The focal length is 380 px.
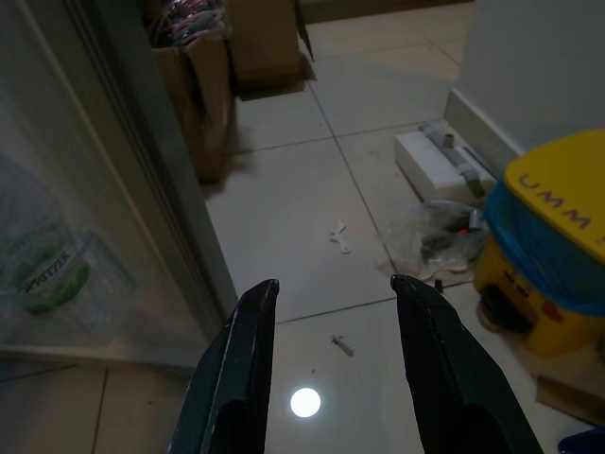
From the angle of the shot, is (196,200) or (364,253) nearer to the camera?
(196,200)

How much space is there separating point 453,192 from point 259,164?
504 millimetres

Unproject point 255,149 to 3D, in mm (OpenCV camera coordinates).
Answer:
(-130, -206, 1095)

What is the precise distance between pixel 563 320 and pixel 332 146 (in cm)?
69.9

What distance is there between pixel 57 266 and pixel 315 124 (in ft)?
3.167

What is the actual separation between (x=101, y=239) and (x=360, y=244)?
0.606 meters

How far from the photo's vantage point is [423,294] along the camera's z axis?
3.60 inches

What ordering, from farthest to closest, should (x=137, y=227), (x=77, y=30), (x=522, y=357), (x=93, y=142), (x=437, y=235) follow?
1. (x=437, y=235)
2. (x=522, y=357)
3. (x=137, y=227)
4. (x=93, y=142)
5. (x=77, y=30)

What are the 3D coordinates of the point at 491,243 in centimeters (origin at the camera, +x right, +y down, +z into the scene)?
(33.7, 3.8, 67.6)

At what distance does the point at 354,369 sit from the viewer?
0.655m

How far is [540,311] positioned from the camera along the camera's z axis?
60.4cm

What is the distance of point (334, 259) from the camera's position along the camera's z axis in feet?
2.699

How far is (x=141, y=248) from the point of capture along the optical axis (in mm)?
357

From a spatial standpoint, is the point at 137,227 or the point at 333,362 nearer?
the point at 137,227

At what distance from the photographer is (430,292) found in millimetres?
93

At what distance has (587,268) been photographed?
0.475 metres

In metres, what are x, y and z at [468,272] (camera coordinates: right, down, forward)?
(0.342, 0.104, 0.780)

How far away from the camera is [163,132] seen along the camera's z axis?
0.310m

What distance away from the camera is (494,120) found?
942mm

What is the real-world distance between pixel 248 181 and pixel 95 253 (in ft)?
2.288

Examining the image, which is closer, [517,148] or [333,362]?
[333,362]

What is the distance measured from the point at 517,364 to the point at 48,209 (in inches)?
28.20

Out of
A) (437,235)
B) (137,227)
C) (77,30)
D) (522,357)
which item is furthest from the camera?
(437,235)
